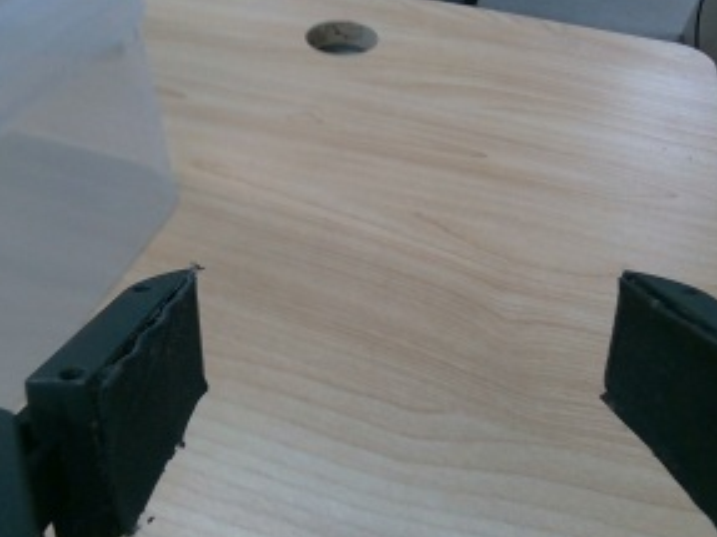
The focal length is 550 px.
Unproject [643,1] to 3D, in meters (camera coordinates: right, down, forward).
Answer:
(0.956, -0.899, 1.807)

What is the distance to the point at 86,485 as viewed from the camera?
0.067 m

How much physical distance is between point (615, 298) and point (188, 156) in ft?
0.708

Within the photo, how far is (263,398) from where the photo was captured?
0.193 metres

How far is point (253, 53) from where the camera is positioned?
1.158 feet

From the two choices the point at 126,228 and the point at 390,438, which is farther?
the point at 126,228

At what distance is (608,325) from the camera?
223 mm

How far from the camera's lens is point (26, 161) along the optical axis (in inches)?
6.42

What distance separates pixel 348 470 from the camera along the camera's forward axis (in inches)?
7.03

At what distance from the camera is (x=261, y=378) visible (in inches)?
7.80

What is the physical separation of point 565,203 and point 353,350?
13.7 centimetres

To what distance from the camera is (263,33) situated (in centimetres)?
37.1

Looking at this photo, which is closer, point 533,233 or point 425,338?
point 425,338

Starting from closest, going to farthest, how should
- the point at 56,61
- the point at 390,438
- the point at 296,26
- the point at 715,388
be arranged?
the point at 715,388 → the point at 56,61 → the point at 390,438 → the point at 296,26

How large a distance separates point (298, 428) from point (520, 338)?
0.094 meters

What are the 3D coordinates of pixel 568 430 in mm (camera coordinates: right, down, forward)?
(74, 57, 192)

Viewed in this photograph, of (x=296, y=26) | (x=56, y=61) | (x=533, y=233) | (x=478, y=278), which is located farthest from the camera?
(x=296, y=26)

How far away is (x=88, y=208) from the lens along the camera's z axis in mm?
197

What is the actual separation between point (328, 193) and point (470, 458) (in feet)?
0.460

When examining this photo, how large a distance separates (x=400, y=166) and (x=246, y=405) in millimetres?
150

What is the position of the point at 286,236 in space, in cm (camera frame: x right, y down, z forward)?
(-3.3, -1.5, 24.5)

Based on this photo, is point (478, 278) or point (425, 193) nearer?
point (478, 278)

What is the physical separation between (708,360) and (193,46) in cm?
36.1
